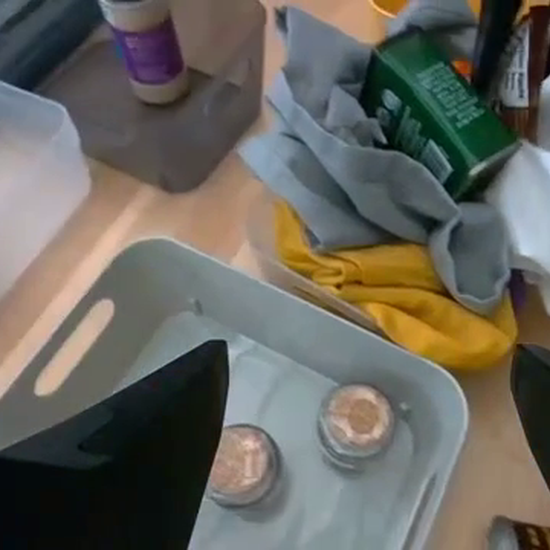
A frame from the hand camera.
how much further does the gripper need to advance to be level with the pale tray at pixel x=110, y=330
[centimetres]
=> Close to 15.4 cm.
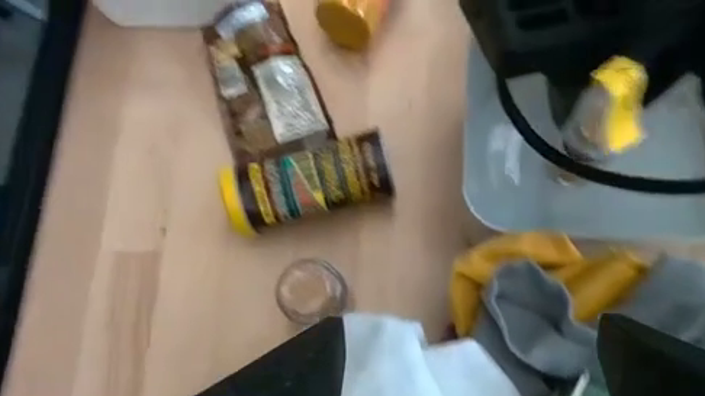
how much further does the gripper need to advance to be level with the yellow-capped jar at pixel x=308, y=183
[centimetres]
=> Close to 20.2 cm.
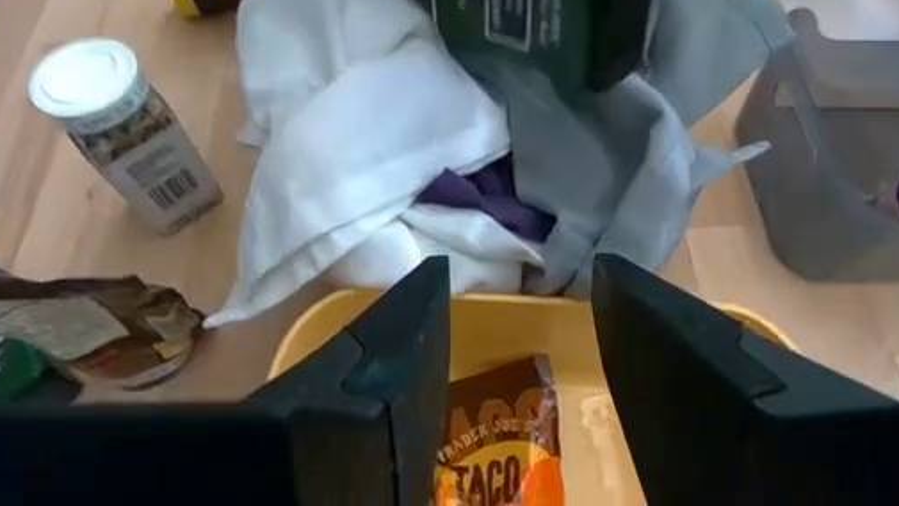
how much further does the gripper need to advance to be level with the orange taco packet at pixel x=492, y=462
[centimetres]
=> Close to 9.7 cm.
